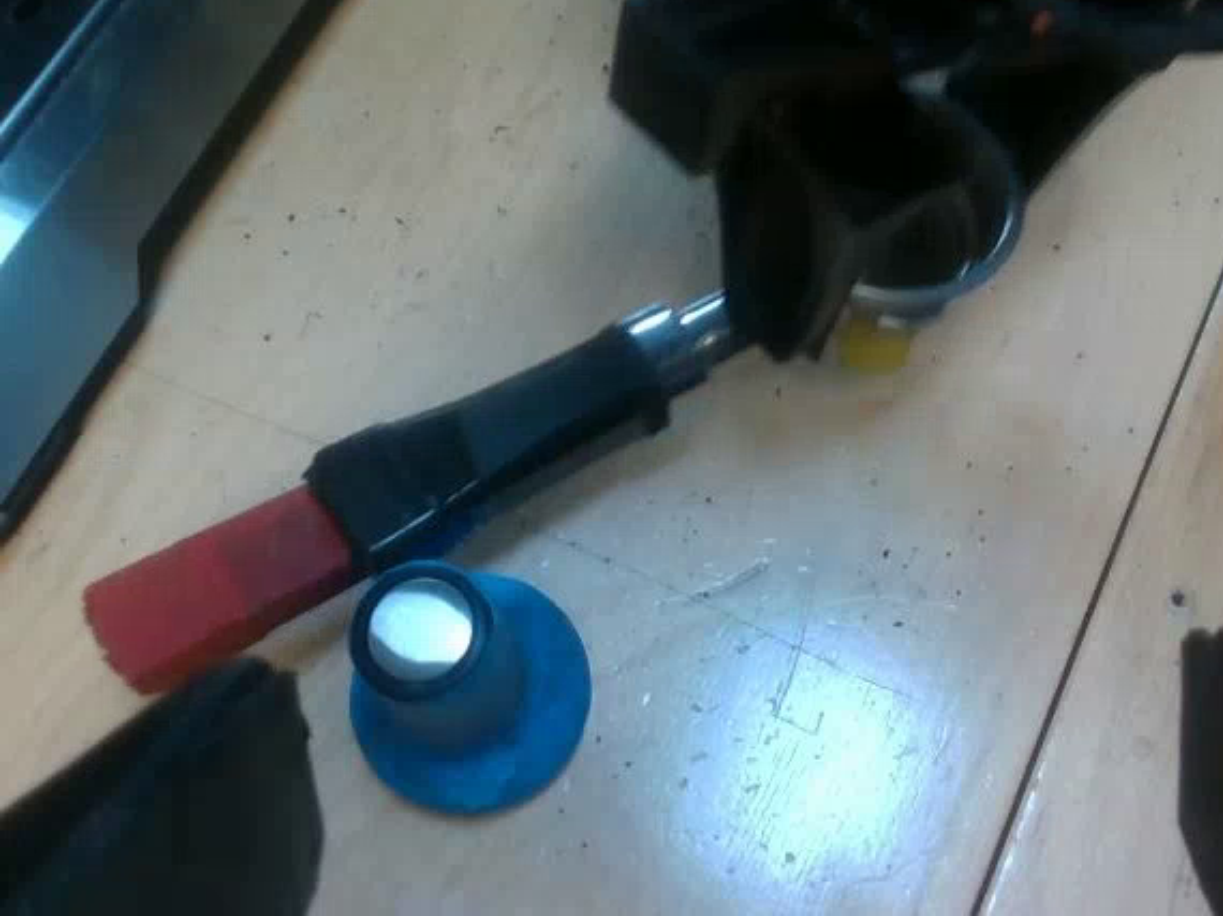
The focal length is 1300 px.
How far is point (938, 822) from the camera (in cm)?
27.9
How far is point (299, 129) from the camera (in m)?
0.339
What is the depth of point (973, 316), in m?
0.323
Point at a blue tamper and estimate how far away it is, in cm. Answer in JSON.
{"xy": [475, 674], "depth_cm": 22.5}
